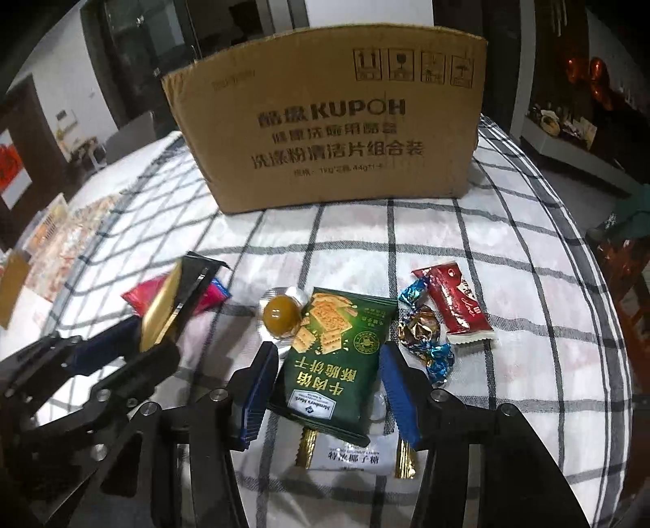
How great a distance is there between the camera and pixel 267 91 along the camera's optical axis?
5.08 inches

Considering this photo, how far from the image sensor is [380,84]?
0.124 metres

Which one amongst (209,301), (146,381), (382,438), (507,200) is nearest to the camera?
(146,381)

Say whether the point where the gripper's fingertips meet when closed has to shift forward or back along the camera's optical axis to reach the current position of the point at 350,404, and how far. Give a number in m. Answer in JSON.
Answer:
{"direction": "back", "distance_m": 0.023}

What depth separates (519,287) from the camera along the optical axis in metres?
0.144

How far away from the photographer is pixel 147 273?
0.676ft

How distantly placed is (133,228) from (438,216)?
375 millimetres

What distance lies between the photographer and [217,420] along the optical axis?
0.064 metres

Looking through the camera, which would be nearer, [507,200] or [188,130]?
[188,130]

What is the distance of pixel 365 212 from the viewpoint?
207 millimetres

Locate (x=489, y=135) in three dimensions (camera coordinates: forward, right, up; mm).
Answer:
(291, 258, 233)

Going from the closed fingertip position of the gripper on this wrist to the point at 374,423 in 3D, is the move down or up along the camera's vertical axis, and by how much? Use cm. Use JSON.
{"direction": "down", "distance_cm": 3.7}

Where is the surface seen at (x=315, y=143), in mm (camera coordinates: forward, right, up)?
(166, -10, 101)

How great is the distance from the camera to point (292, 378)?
0.116m

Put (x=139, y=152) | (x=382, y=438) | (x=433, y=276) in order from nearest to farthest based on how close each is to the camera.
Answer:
(x=382, y=438), (x=433, y=276), (x=139, y=152)

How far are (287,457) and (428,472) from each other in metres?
0.088

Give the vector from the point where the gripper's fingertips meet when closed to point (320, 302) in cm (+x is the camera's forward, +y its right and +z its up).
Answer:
(1.4, -0.6, 2.4)

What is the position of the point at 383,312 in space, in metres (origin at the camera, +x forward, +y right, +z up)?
(0.136, 0.030, -0.018)

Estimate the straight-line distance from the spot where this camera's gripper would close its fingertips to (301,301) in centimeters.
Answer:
3.8

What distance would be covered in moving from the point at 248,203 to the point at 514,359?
24.6 centimetres

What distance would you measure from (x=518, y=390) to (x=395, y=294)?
0.103 m

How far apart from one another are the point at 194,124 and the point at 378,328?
0.193 meters

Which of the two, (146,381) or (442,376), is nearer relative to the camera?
(146,381)

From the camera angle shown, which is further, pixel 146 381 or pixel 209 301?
pixel 209 301

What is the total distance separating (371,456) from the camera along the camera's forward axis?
3.83 inches

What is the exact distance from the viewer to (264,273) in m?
0.183

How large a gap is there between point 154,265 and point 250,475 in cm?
21.2
